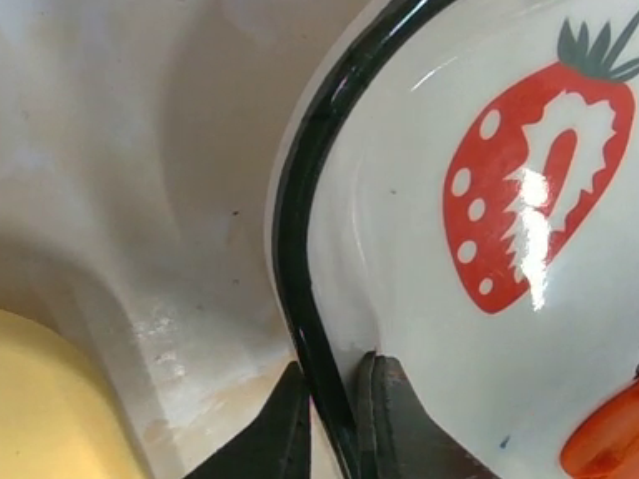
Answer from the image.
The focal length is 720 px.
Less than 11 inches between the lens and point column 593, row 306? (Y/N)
Y.

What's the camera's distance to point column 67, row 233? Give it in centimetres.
12.1 centimetres.

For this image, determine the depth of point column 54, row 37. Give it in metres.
0.104 metres.

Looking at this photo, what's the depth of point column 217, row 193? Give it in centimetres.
12.8 centimetres.

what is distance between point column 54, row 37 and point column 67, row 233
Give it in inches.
1.3 inches.

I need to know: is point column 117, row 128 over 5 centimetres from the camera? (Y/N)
Y.

